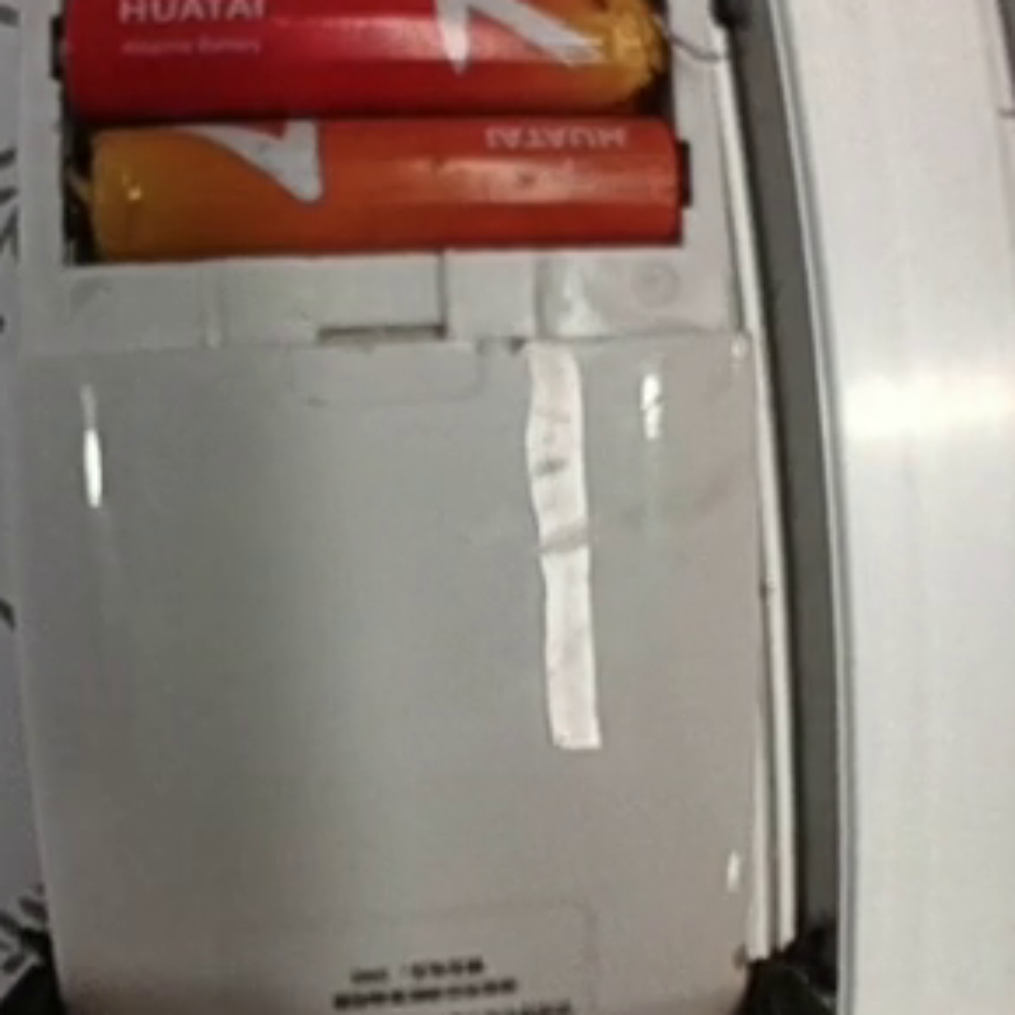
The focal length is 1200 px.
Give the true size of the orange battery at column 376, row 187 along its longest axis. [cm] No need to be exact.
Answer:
I'd say 4 cm.
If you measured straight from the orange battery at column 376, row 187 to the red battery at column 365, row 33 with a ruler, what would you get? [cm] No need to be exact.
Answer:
Straight line: 1 cm.
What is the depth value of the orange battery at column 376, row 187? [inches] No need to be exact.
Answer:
Its depth is about 3 in.
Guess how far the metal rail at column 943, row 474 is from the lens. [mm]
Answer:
About 99 mm.
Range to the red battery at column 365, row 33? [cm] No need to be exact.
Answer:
Maybe 8 cm.
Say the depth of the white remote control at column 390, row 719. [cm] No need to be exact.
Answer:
Looks like 8 cm.
